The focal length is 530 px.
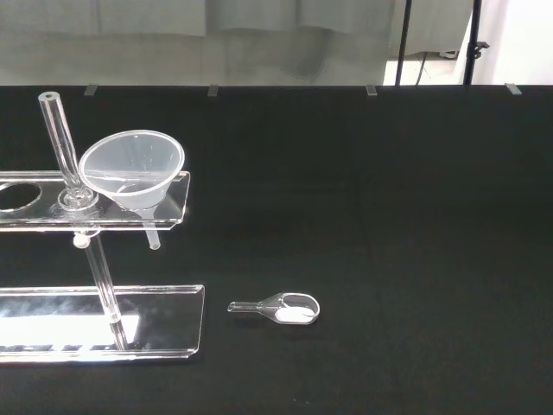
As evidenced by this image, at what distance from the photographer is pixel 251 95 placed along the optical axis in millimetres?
1023

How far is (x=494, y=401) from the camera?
0.542m

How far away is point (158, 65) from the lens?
1.242m

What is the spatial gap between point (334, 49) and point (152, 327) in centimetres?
86.7

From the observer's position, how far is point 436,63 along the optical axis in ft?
7.009

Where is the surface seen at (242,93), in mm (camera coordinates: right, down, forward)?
(-71, -224, 1028)

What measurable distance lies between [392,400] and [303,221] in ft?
0.929

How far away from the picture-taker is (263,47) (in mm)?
1226

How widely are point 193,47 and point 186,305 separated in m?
0.768

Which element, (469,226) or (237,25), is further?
(237,25)

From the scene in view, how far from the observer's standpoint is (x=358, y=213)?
763 mm

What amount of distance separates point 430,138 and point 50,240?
0.626 metres

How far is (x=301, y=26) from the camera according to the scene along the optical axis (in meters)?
1.197

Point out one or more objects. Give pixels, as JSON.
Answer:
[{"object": "stem", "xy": [151, 235]}]

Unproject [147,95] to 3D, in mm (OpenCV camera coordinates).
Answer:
(-252, -217, 1015)

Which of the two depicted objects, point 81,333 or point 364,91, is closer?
point 81,333

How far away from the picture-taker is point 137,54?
4.004ft

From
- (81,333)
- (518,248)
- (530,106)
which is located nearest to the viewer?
(81,333)
